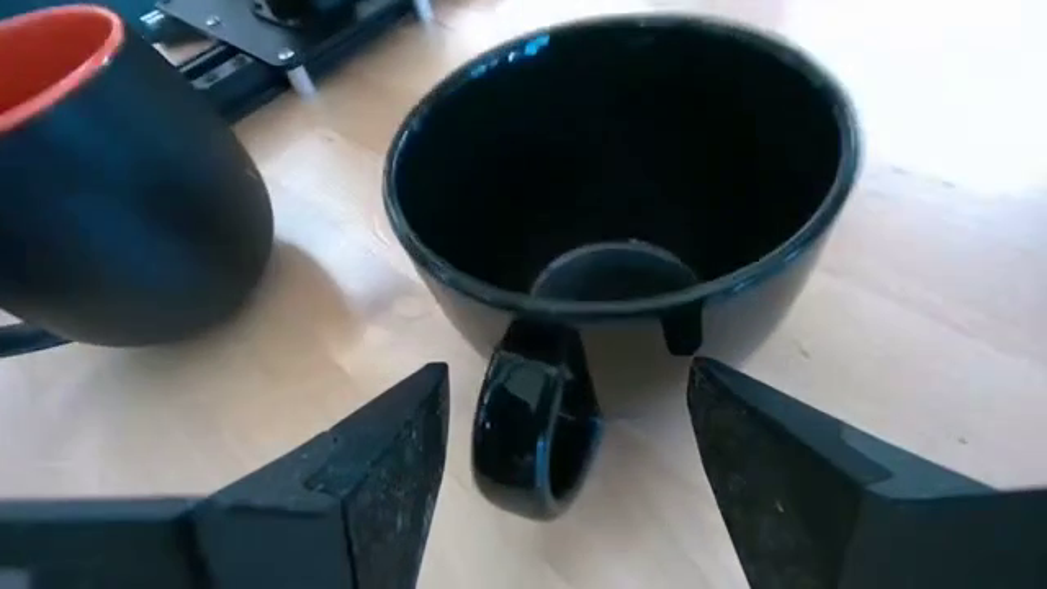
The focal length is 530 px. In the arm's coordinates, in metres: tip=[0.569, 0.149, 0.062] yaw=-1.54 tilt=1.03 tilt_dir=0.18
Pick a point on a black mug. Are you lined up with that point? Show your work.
Black mug: pixel (136, 211)
Going straight down, the gripper lands at: (577, 392)
Offset right in the picture ≈ -0.141 m
Offset up in the picture ≈ 0.074 m
Picture right, in the arm's axes = (cos(yaw), sin(yaw)) = (cos(-1.54), sin(-1.54)) = (0.031, -1.000)
Picture up, in the arm's axes = (-sin(yaw), cos(yaw)) = (1.000, 0.031)
Move = offset right * picture right + offset up * picture up = -0.141 * (0.031, -1.000) + 0.074 * (1.000, 0.031) = (0.070, 0.143) m
Target = tip + move = (0.569, 0.149) + (0.070, 0.143) = (0.639, 0.292) m
Length of the move = sqrt(0.070^2 + 0.143^2) = 0.159 m
Lined up (within 0.02 m)? 0.159 >= 0.02, so no
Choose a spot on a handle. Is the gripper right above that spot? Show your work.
Handle: pixel (540, 424)
Going straight down, the gripper lands at: (577, 392)
Offset right in the picture ≈ -0.007 m
Offset up in the picture ≈ -0.008 m
Picture right, in the arm's axes = (cos(yaw), sin(yaw)) = (cos(-1.54), sin(-1.54)) = (0.031, -1.000)
Picture up, in the arm's axes = (-sin(yaw), cos(yaw)) = (1.000, 0.031)
Move = offset right * picture right + offset up * picture up = -0.007 * (0.031, -1.000) + (-0.008) * (1.000, 0.031) = (-0.008, 0.007) m
Target = tip + move = (0.569, 0.149) + (-0.008, 0.007) = (0.561, 0.156) m
Length of the move = sqrt((-0.008)^2 + 0.007^2) = 0.011 m
Lined up (within 0.02 m)? 0.011 < 0.02, so yes
